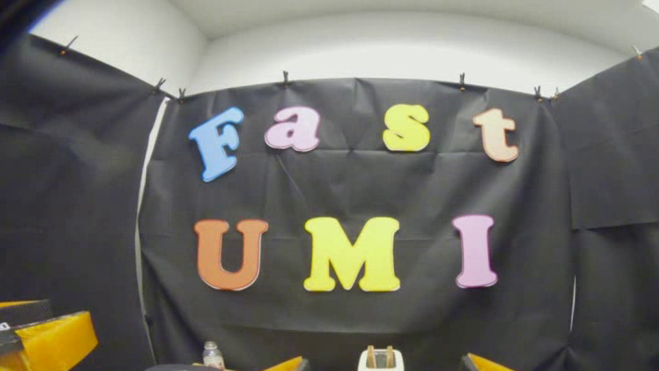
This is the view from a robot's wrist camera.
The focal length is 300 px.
Question: what is distance between point (413, 32) and the small bottle near (213, 355)
(A) 113 centimeters
(B) 397 centimeters
(C) 60 centimeters
(D) 212 centimeters
Answer: (D)

Question: what is distance between point (433, 282) and point (278, 240)
(A) 29 centimeters
(B) 61 centimeters
Answer: (B)

Question: what is distance between point (381, 41) and point (301, 175)
(A) 76 centimeters
(B) 113 centimeters
Answer: (B)

Question: what is distance between point (559, 234) and point (508, 253)
(A) 16 centimeters
(B) 28 centimeters
(C) 10 centimeters
Answer: (B)

Question: Say which is more distant from the camera: point (433, 282) or the small bottle near (213, 355).
(A) the small bottle near (213, 355)
(B) point (433, 282)
Answer: (B)

Question: Give the depth of point (381, 41) relative to the camera.
(A) 162 centimeters
(B) 56 centimeters
(C) 95 centimeters
(D) 33 centimeters
Answer: (A)

Question: Can you tell how far point (301, 175) is from the camera?
(A) 86 centimeters
(B) 169 centimeters
(C) 61 centimeters
(D) 120 centimeters
Answer: (D)

Question: Estimate depth: point (413, 32).
(A) 95 centimeters
(B) 164 centimeters
(C) 284 centimeters
(D) 55 centimeters
Answer: (B)

